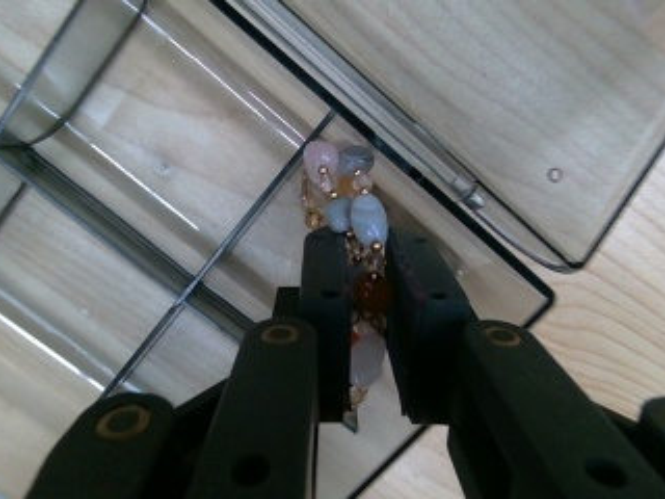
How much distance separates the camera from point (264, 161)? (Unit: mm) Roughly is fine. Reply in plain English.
It's roughly 132 mm from the lens.
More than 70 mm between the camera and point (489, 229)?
yes
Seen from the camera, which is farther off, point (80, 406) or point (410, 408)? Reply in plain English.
My answer is point (80, 406).
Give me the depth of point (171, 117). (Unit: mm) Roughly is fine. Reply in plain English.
Roughly 129 mm.
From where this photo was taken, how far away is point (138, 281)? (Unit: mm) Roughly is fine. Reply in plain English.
Somewhere near 141 mm.
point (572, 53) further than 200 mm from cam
no
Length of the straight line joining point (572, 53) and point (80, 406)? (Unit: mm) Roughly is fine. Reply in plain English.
I'd say 189 mm.
